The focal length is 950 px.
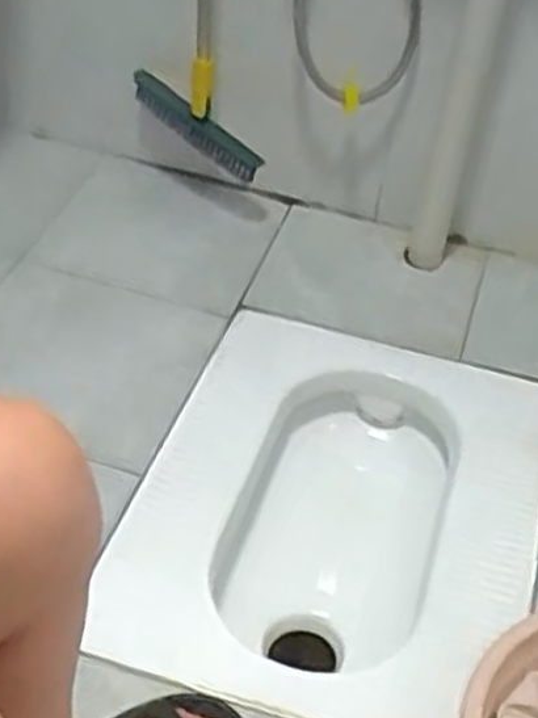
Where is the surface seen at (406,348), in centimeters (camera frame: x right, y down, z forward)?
(18.7, -1.2, 130.4)

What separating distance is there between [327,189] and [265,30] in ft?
0.785

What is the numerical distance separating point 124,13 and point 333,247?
42.4 cm

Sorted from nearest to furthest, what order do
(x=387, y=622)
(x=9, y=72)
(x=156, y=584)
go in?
(x=156, y=584)
(x=387, y=622)
(x=9, y=72)

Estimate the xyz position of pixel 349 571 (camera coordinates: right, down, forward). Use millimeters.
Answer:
(107, 282, 1233)

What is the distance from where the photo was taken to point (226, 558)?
1.285 meters

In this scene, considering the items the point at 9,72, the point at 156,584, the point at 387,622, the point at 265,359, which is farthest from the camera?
the point at 9,72

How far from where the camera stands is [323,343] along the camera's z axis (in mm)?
1302

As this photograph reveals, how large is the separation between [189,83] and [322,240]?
0.925 ft

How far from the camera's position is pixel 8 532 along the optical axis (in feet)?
1.344

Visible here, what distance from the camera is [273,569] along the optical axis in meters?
1.265

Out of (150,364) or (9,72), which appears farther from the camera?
(9,72)

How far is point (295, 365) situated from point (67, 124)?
0.554 meters

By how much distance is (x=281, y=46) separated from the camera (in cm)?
133.7

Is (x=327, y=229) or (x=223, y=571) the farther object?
(x=327, y=229)

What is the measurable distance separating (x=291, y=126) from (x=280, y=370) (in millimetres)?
352

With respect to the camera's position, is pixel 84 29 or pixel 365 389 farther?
pixel 84 29

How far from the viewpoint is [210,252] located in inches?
53.96

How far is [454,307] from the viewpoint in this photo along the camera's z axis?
133.0 centimetres

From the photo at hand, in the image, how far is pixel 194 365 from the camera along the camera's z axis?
122.4cm

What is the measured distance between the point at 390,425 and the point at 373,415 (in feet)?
0.090

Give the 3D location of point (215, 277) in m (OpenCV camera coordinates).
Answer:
(-0.072, -0.108, 1.322)

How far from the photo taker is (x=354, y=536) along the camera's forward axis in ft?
4.082
